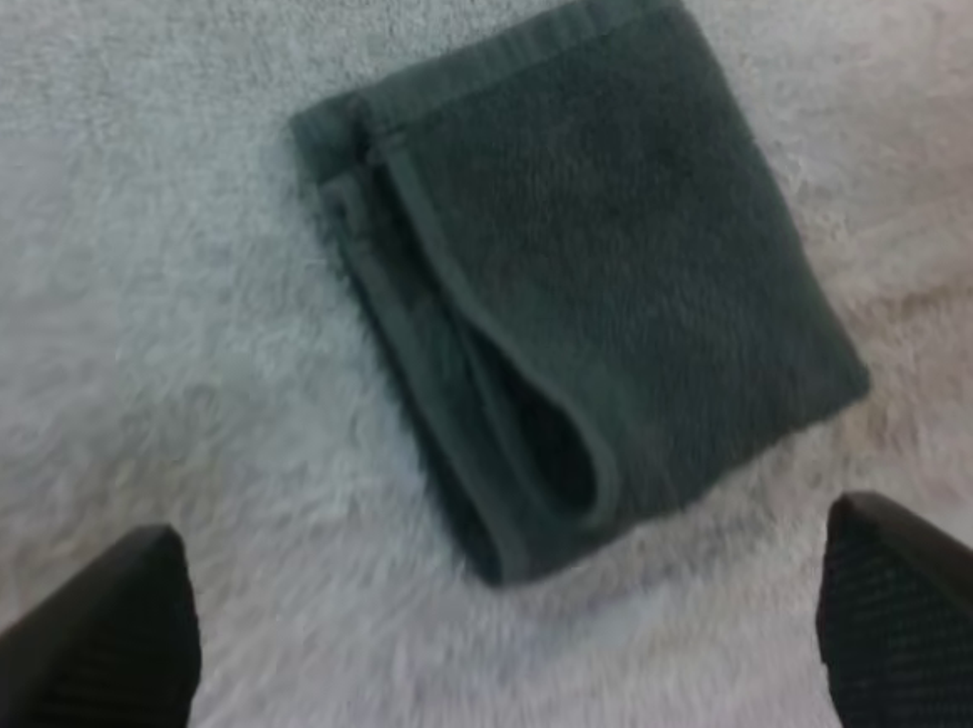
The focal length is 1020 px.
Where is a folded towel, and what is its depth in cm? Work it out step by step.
Location: (573, 261)
Edge pixels: (464, 47), (687, 505)
Size in the image = √((687 - 464)² + (505 - 47)²) = 509 px
True size ≈ 14.8 cm
Distance from the camera = focal length × true size / size in the image = 1020 × 14.8 / 509 = 29.7 cm
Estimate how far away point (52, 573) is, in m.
0.220
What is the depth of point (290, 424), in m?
0.252
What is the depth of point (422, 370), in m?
0.270
